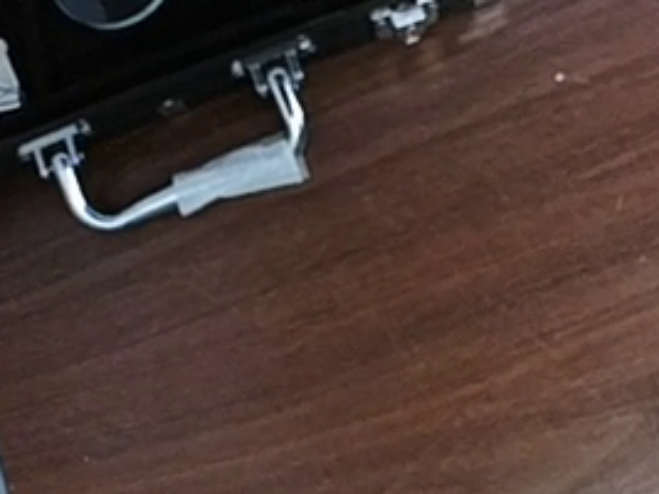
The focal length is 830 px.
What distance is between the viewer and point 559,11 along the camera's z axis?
0.33 meters

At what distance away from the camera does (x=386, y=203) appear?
1.070 feet

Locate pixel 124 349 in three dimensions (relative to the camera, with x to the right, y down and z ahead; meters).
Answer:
(-0.084, 0.042, 0.332)

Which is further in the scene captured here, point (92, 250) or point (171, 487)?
point (92, 250)

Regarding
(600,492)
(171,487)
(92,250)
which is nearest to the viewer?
(600,492)

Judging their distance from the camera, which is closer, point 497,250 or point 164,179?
point 497,250

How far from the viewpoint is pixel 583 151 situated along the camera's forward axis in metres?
0.32

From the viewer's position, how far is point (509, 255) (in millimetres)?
315

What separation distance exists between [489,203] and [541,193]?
0.02 meters

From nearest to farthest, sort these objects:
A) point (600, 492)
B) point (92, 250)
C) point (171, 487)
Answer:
point (600, 492)
point (171, 487)
point (92, 250)

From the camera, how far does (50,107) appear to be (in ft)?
1.04

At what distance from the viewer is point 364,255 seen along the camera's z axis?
1.063 feet

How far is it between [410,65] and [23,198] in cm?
17.8

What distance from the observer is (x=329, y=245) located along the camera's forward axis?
327mm

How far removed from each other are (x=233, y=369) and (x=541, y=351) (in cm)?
11.9

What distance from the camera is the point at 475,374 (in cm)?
30.9

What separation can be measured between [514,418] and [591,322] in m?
0.05

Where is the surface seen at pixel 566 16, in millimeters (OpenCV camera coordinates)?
(99, -96, 328)

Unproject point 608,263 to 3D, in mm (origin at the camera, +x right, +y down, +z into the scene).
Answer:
(107, 7, 309)

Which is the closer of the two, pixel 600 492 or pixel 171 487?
pixel 600 492

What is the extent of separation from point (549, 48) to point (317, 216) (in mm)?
118

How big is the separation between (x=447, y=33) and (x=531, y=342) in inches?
5.15

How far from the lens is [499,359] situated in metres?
0.31
